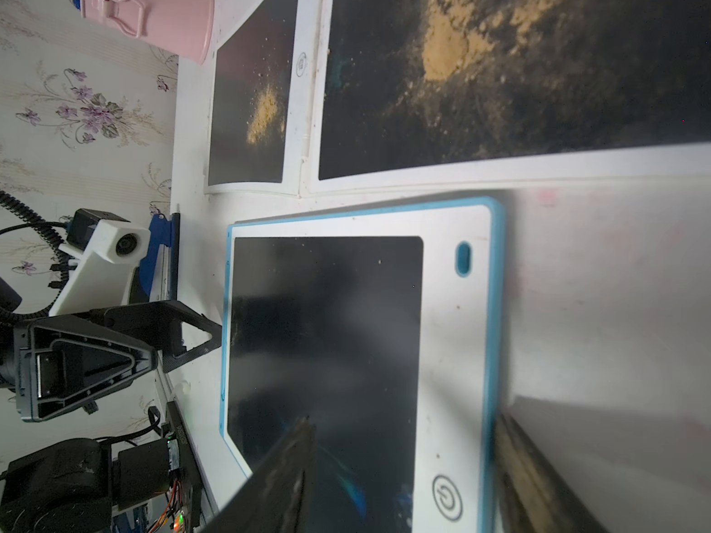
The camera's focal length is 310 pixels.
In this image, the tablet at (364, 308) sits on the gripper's left.
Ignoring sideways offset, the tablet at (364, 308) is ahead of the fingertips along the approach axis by 4 cm.
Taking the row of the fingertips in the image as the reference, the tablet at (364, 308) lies above it.
